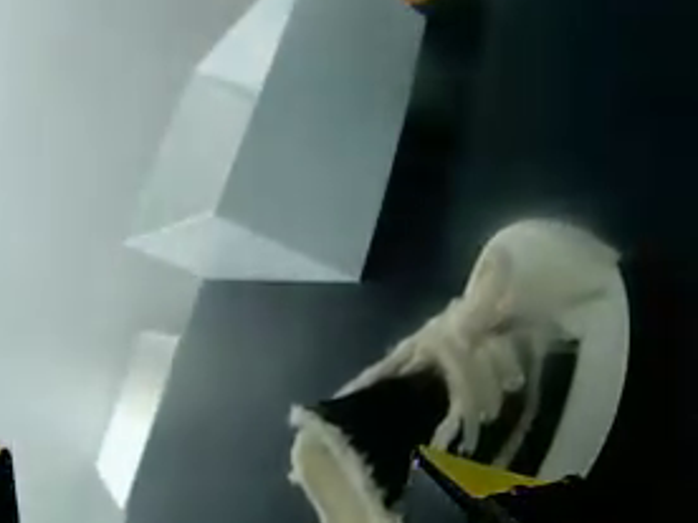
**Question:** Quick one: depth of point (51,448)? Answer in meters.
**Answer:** ~1.33 m

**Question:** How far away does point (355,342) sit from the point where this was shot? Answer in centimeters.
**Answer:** ~43 cm

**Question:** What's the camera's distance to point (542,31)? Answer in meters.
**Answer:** ~0.37 m

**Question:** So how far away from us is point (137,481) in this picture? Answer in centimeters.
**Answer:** ~70 cm

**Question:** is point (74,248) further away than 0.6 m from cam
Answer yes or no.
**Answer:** yes

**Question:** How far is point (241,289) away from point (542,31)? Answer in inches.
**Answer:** ~18 in

